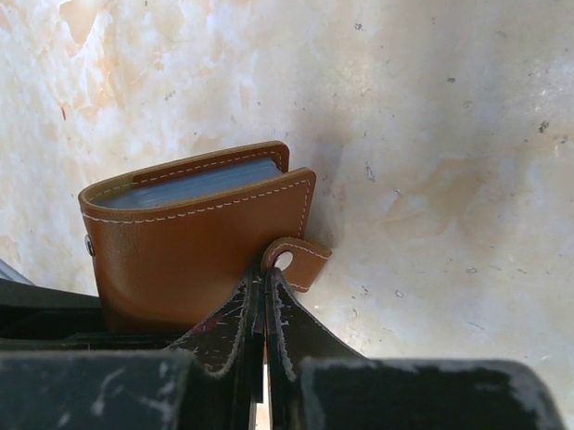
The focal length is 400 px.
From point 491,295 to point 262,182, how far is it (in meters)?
0.083

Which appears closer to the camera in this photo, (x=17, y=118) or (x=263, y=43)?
(x=263, y=43)

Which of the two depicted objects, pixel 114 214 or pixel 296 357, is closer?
pixel 296 357

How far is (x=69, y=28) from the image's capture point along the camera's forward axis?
9.53 inches

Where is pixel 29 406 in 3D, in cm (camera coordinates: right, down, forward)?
(-2.0, 1.5, 3.0)

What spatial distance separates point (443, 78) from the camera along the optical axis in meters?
0.123

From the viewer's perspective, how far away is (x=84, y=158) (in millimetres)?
273

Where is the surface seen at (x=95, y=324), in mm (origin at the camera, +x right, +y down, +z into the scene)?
(-66, 38, 135)

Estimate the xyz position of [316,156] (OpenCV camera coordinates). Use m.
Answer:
(0.011, -0.023, 0.158)

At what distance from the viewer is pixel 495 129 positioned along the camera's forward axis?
0.118 metres

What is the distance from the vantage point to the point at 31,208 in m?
0.361

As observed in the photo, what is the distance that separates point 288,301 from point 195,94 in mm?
125

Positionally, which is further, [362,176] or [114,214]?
[362,176]

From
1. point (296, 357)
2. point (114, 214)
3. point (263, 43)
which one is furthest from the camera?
point (263, 43)

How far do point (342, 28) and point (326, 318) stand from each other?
0.116 meters

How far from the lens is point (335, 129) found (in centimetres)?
15.0

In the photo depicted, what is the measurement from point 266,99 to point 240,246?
6.6 cm

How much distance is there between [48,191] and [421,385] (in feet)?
1.192

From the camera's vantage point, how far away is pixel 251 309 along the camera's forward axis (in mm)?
100

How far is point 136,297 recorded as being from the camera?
0.125 m

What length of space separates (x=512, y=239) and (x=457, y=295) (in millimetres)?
27

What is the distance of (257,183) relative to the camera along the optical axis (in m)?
0.129

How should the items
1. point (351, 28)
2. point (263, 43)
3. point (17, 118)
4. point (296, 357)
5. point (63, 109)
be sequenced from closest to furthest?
point (296, 357)
point (351, 28)
point (263, 43)
point (63, 109)
point (17, 118)
